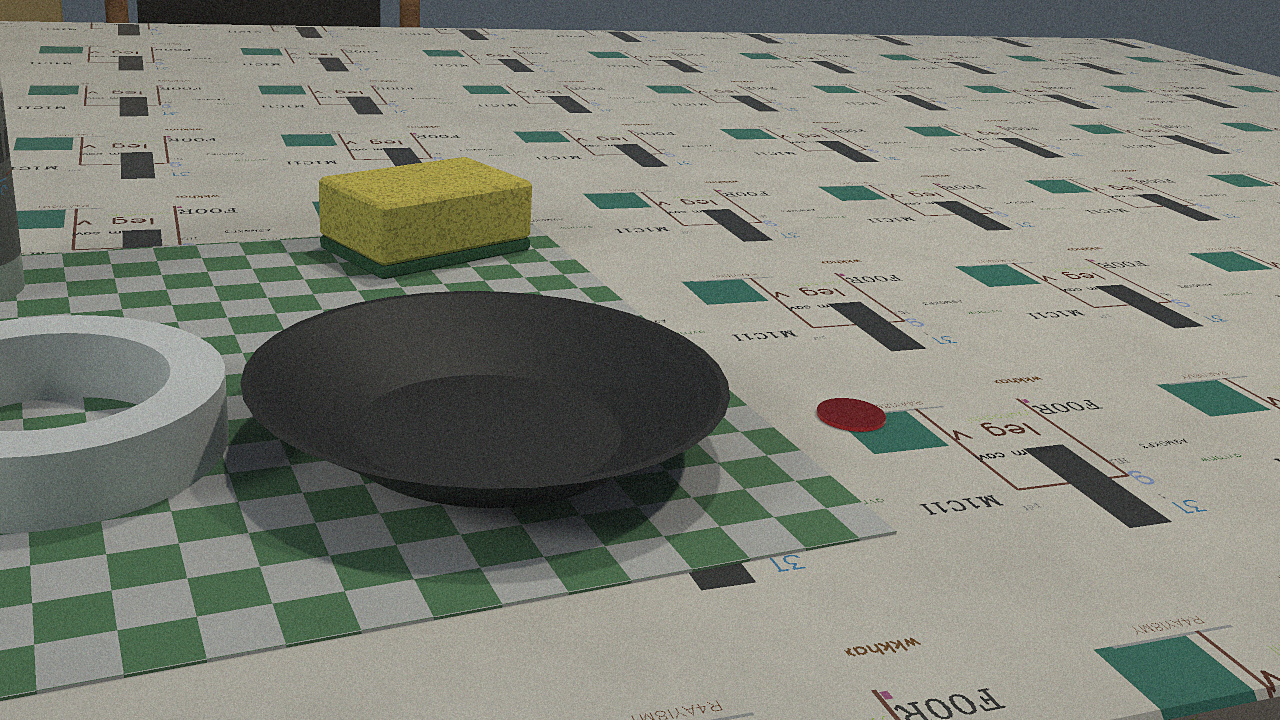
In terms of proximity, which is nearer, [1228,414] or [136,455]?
[136,455]

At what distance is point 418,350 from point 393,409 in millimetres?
39

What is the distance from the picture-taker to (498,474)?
0.415 m

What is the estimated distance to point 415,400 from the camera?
0.461 meters

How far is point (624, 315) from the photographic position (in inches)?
19.58

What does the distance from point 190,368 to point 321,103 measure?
52.4cm

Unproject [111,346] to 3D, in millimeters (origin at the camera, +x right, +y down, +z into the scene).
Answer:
(-181, -5, 446)

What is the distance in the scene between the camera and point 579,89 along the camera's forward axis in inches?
40.19

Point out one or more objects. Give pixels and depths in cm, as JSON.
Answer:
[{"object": "sponge", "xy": [424, 215], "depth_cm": 58.9}]

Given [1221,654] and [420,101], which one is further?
[420,101]

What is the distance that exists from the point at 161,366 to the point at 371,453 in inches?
3.13

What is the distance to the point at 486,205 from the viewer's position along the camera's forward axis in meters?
0.611

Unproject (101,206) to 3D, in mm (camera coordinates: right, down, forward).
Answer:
(-272, -77, 659)

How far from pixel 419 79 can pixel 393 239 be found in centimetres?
46.5

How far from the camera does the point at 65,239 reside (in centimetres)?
60.8

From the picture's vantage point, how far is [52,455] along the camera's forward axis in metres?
0.365

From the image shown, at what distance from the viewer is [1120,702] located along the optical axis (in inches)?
13.21
